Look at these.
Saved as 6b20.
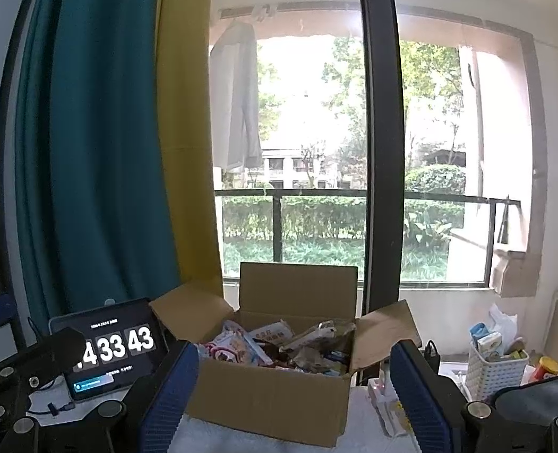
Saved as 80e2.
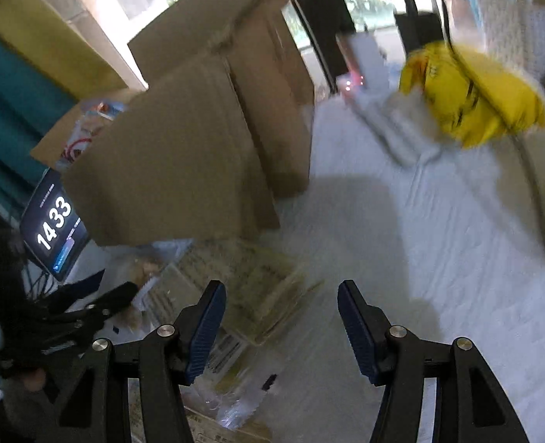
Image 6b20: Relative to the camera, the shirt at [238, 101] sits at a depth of 1370 millimetres.
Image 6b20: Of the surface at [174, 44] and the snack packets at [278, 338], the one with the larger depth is the snack packets at [278, 338].
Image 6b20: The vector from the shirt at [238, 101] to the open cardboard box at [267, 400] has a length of 1244 millimetres.
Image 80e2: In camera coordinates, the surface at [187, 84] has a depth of 111 millimetres.
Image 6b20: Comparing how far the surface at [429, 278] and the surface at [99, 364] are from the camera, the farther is the surface at [429, 278].
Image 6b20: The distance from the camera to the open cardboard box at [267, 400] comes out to 451 millimetres.
